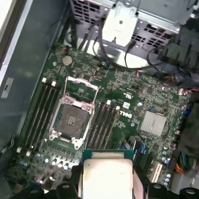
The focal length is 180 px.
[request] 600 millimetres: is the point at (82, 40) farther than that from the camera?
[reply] No.
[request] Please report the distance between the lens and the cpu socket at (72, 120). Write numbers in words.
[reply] Three hundred sixty millimetres.
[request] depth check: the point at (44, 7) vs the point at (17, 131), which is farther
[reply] The point at (17, 131).
